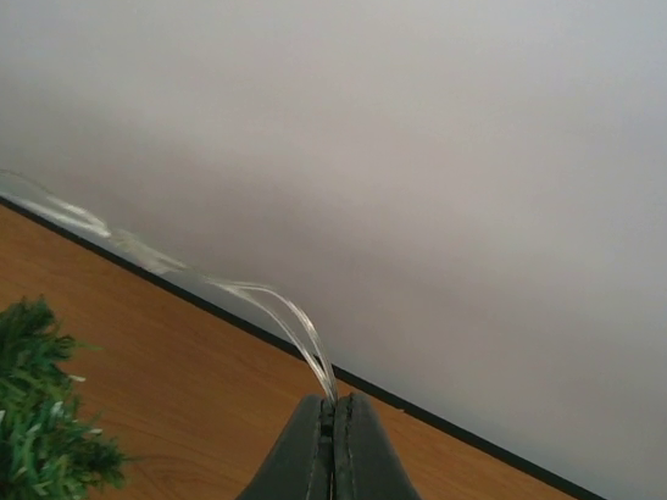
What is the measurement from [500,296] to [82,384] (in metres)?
0.445

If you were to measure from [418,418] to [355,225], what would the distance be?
10.00 inches

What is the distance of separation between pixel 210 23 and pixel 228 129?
4.00 inches

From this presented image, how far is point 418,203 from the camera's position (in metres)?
0.445

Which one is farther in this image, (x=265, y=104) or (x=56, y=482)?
(x=265, y=104)

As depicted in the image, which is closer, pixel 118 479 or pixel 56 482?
pixel 56 482

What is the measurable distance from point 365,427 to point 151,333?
0.557 m

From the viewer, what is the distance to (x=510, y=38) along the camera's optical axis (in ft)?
1.137

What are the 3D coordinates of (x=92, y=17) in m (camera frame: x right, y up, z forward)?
(-0.256, 0.247, 0.500)

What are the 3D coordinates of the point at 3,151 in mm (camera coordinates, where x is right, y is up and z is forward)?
(-486, 144, 692)

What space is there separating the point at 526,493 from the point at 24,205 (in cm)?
78.2

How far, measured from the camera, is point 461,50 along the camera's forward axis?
0.365 m

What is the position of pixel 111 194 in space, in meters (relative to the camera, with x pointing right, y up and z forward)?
(-0.296, 0.074, 0.633)

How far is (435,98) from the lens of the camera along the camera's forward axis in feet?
1.281

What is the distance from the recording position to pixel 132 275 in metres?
0.651

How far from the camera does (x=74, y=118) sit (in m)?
0.590

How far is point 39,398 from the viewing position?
0.212 metres

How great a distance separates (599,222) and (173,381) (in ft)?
1.491

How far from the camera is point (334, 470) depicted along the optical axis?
7.2 centimetres

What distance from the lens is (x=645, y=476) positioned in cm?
49.6

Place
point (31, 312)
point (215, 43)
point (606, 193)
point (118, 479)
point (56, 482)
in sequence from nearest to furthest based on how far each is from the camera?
point (56, 482) < point (31, 312) < point (118, 479) < point (606, 193) < point (215, 43)

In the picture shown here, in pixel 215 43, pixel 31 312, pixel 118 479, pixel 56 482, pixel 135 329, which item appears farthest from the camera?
pixel 135 329

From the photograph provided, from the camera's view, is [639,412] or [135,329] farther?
[135,329]
